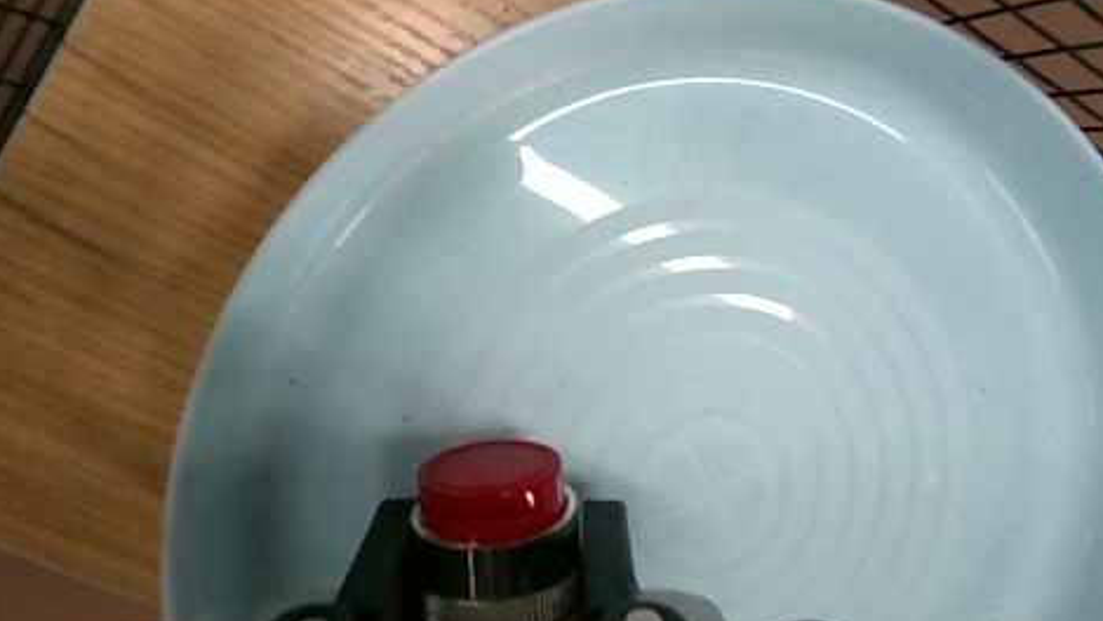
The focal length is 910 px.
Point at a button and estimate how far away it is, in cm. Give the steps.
Location: (490, 528)
Edges: (419, 492), (567, 492)
Span in pixels = 567 - 419 = 148 px
True span ≈ 2.4 cm
Distance from the camera = focal length * true span / span in pixels = 910 * 2.4 / 148 = 14.8 cm
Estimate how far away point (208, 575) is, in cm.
14.6
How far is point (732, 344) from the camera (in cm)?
17.0
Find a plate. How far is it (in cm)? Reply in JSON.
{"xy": [789, 342], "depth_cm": 17.3}
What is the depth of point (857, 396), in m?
0.177
